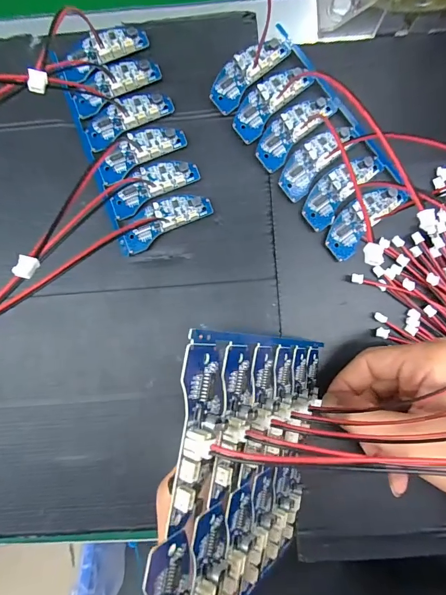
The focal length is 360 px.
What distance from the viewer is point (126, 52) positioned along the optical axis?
0.260 meters

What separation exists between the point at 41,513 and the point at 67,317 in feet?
0.456

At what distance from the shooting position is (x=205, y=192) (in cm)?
25.5

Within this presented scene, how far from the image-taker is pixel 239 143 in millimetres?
255

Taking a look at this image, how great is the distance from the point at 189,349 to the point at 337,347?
16.9cm

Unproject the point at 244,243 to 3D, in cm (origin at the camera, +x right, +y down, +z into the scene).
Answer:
(1.5, -3.8, 25.7)

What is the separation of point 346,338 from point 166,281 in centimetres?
13.4

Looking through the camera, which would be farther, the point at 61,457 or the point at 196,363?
the point at 61,457

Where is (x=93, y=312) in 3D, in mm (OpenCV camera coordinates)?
(-93, 11, 260)

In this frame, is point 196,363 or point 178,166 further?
point 178,166

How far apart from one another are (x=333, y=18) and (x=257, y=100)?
84 millimetres

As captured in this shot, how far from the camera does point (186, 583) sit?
0.130 m

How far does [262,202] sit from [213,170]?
0.136ft

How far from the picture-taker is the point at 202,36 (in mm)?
263

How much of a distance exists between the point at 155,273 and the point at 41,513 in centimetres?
18.8

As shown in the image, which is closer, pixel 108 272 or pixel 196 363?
pixel 196 363

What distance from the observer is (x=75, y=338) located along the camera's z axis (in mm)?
262

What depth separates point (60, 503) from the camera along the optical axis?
0.256m

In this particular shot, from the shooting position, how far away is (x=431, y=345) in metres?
0.195

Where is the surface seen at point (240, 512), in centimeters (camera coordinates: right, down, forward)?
(0.8, 9.8, 16.6)

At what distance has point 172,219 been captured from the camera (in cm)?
24.6
